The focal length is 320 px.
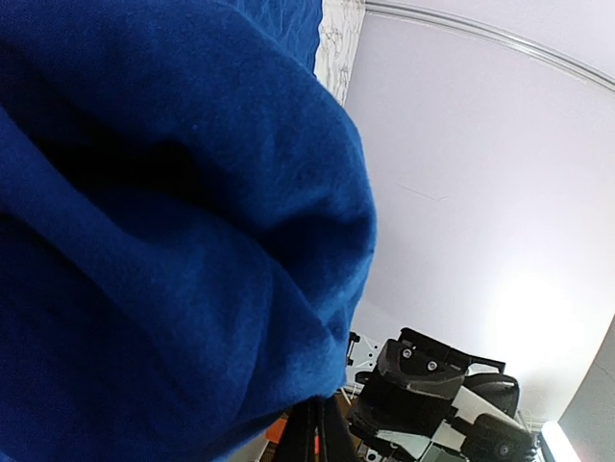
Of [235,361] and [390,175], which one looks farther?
[390,175]

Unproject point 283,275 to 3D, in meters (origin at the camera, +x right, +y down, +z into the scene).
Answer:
(-0.008, 0.010, 0.081)

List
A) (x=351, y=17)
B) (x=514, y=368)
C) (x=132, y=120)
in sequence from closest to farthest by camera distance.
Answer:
(x=132, y=120)
(x=351, y=17)
(x=514, y=368)

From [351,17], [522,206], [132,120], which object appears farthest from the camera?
[522,206]

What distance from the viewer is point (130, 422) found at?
0.052m

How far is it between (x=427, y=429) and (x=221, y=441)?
18.4 cm

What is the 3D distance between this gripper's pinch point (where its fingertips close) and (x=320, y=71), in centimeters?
46.7

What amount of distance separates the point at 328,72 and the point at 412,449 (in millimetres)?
522

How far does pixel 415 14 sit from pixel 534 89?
35.8cm

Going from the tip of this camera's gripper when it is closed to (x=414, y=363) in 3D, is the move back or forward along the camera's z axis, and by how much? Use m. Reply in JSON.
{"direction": "forward", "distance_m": 0.120}

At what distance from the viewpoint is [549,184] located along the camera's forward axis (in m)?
0.669

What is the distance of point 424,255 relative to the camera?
771 millimetres

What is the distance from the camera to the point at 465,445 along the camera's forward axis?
186 mm

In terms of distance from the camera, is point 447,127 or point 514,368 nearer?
point 447,127

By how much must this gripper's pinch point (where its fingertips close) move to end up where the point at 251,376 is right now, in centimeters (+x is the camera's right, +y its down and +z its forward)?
(-1.5, -2.3, -2.7)

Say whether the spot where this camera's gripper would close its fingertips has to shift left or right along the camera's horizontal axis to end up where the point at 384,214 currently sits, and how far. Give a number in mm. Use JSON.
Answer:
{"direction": "right", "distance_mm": 171}

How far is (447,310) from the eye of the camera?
0.779 meters

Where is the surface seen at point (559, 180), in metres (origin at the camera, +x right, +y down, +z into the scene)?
(0.630, -0.146, 0.660)

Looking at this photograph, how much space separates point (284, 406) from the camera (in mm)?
72

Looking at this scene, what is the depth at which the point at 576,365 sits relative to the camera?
0.712 m

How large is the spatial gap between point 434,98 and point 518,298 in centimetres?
55.7

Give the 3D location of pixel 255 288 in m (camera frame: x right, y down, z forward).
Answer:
(-0.013, 0.012, 0.073)

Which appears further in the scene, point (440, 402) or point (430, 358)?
point (430, 358)

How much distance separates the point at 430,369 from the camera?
0.207 metres

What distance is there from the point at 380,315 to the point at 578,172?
0.664m

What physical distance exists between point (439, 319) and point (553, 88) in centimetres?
68.8

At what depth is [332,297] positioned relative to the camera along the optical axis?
0.088 meters
